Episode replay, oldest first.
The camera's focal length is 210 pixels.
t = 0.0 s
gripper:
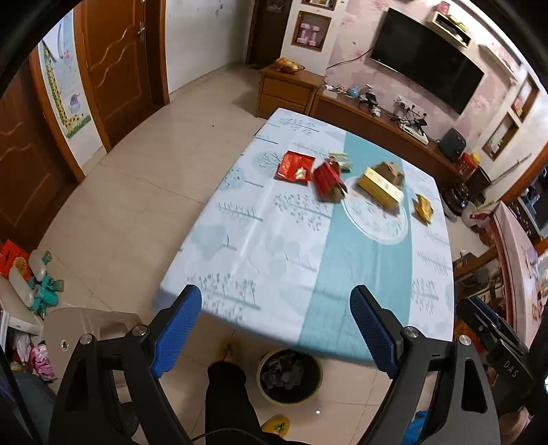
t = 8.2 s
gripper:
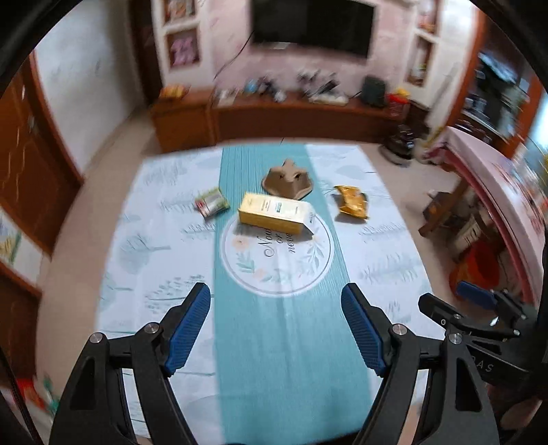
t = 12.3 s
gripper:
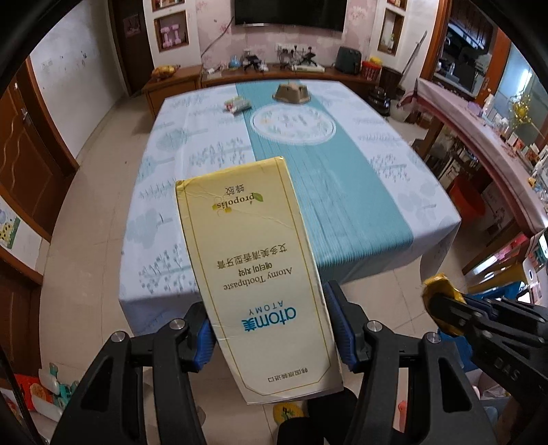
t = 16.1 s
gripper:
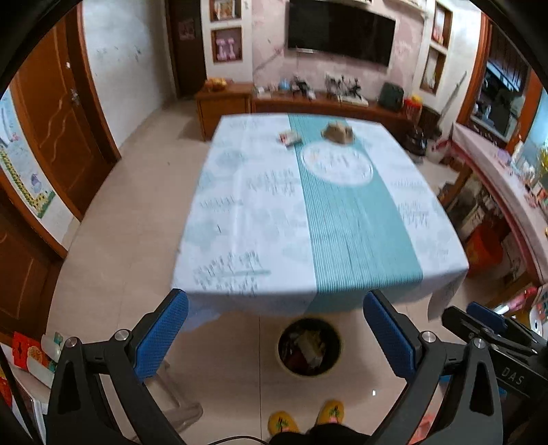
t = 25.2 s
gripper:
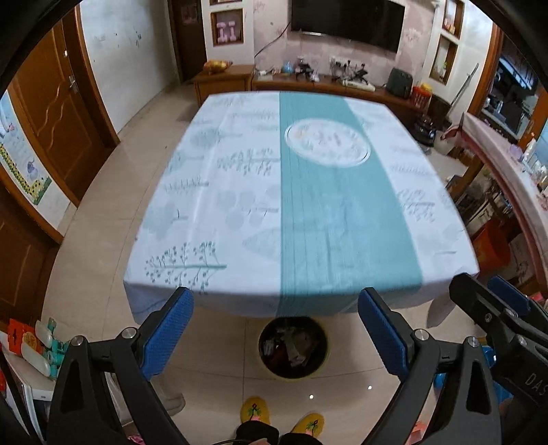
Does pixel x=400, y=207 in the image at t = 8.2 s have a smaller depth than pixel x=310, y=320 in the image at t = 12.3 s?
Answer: No
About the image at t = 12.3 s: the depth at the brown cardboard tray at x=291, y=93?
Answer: 48.6 cm
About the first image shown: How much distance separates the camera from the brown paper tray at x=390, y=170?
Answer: 50.8 cm
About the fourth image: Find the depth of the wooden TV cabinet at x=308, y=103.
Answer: 161.5 cm
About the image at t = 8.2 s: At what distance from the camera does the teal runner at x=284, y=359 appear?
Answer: 27.6 cm
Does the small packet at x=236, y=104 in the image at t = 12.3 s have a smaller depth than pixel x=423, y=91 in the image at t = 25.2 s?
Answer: Yes
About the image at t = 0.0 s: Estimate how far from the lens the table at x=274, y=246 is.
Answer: 37.9 cm
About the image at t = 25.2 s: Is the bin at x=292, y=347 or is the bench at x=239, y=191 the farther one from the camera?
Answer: The bin
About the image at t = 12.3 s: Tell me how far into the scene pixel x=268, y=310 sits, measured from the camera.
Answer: 8.1 cm
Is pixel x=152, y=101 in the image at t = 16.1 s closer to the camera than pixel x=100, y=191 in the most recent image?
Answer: No
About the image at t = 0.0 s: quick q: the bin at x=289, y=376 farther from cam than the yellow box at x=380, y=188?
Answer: Yes
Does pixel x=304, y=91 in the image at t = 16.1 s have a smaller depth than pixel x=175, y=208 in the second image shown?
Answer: No
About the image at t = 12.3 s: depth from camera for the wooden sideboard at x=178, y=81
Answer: 120.9 cm
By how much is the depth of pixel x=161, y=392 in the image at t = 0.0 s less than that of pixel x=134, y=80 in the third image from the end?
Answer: 206.2 cm
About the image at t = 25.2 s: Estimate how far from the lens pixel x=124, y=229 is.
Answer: 109.1 cm
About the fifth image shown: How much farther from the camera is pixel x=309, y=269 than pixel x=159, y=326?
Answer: 20.6 cm
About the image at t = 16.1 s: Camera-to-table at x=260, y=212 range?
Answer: 41.7 cm
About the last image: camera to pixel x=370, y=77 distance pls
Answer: 160.0 cm
